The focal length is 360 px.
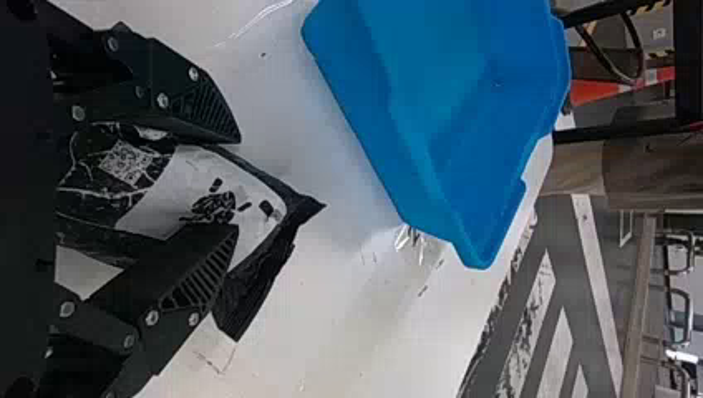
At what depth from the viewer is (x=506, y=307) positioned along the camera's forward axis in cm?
211.9
